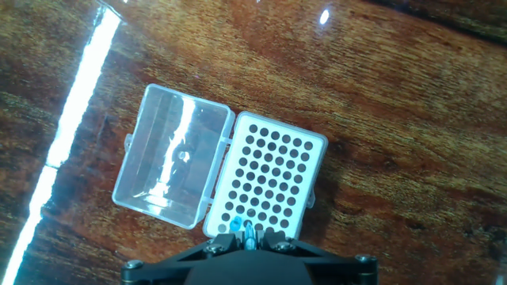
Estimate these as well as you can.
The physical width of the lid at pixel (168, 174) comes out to 9 centimeters.
